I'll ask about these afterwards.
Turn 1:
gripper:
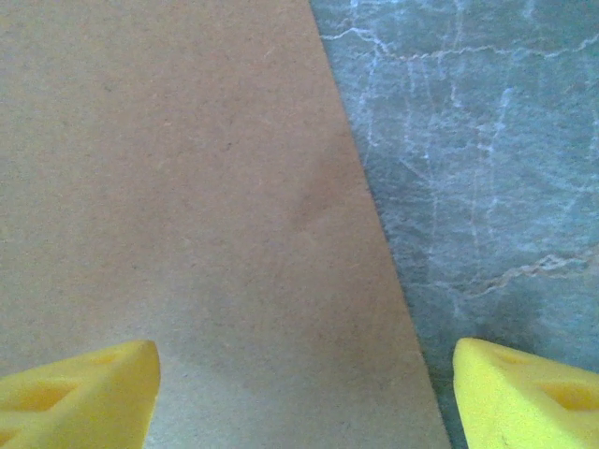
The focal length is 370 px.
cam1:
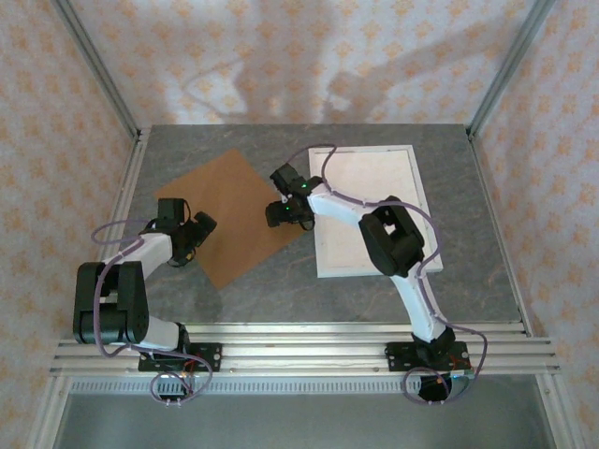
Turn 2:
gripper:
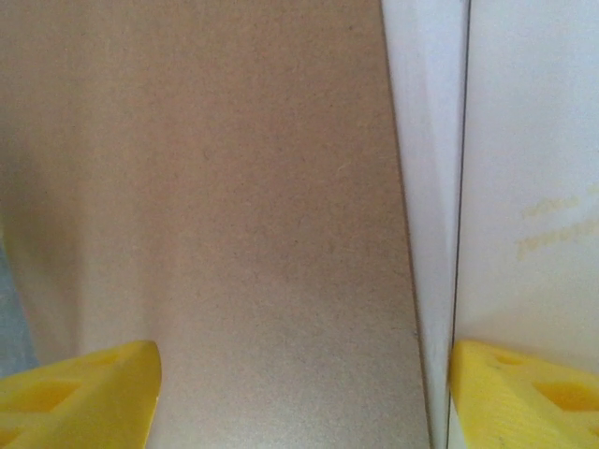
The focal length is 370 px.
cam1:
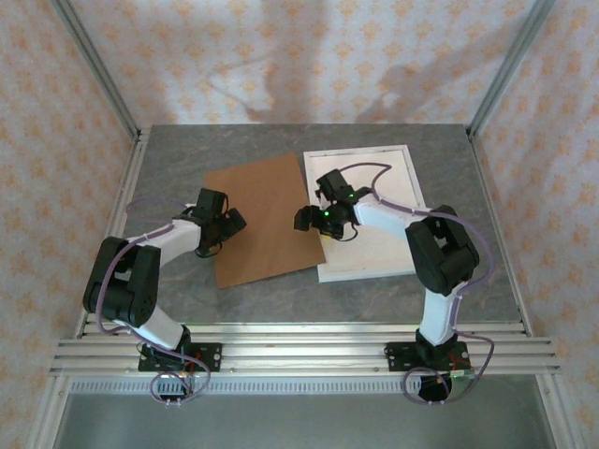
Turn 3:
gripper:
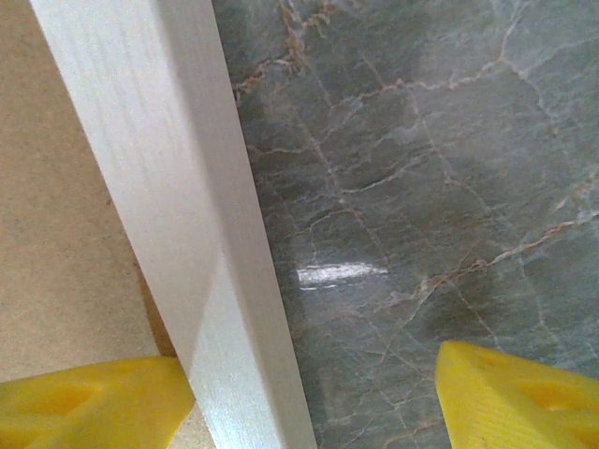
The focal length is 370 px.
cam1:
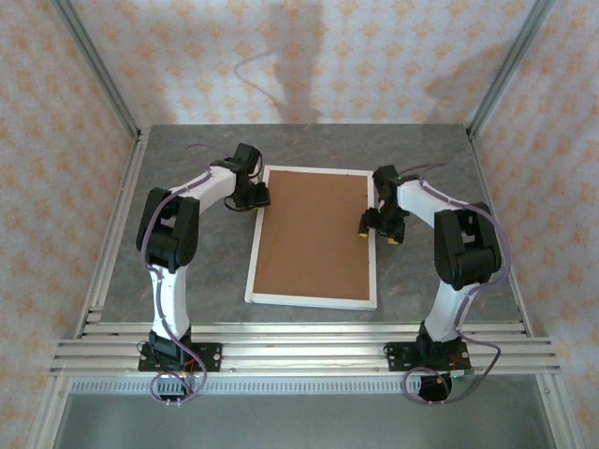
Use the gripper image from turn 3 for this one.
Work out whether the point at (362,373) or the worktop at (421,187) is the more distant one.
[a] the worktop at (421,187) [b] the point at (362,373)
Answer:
[b] the point at (362,373)
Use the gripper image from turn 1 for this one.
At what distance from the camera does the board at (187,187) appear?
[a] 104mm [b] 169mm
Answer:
[a] 104mm
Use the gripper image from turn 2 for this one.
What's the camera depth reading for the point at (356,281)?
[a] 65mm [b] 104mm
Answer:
[b] 104mm
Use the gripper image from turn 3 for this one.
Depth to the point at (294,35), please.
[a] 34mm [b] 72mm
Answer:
[b] 72mm
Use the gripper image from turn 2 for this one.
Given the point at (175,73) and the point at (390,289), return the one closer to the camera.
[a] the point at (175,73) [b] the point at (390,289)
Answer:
[b] the point at (390,289)
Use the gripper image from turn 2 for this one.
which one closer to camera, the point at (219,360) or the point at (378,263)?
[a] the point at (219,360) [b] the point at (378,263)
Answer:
[b] the point at (378,263)
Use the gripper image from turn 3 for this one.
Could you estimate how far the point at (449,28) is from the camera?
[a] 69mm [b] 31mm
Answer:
[a] 69mm
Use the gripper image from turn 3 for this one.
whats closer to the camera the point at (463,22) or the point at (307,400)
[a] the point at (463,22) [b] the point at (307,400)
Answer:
[a] the point at (463,22)
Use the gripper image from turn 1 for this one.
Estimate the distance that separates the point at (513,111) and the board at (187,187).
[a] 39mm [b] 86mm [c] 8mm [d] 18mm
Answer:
[b] 86mm
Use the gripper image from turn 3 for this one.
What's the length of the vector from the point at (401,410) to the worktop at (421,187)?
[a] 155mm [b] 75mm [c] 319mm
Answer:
[b] 75mm
